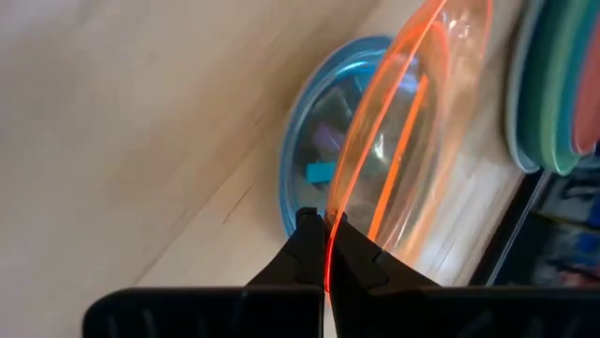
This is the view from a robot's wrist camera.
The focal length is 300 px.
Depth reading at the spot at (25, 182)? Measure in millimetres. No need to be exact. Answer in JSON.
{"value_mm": 105}

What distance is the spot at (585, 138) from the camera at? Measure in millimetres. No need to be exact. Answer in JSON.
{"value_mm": 395}

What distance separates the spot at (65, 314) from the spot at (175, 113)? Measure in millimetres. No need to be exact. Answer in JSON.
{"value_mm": 93}

